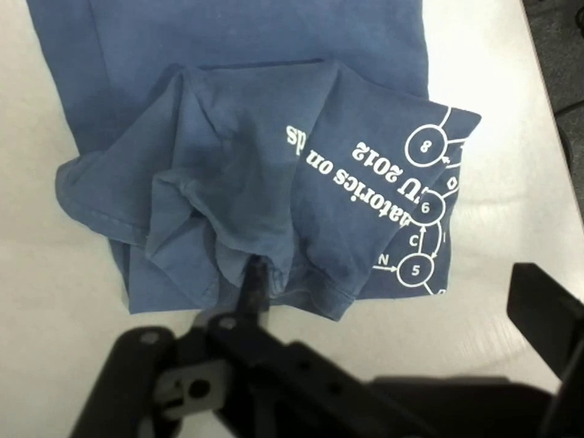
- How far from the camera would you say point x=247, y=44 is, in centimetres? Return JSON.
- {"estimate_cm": 28.1}
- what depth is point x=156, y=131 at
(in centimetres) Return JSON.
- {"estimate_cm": 28.4}
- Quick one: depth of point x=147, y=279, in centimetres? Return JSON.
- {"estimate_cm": 32.4}
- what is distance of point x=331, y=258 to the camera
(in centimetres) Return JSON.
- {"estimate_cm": 31.7}
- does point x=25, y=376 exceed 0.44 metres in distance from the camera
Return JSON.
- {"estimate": false}
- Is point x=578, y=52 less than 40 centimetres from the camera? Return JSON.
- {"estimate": false}
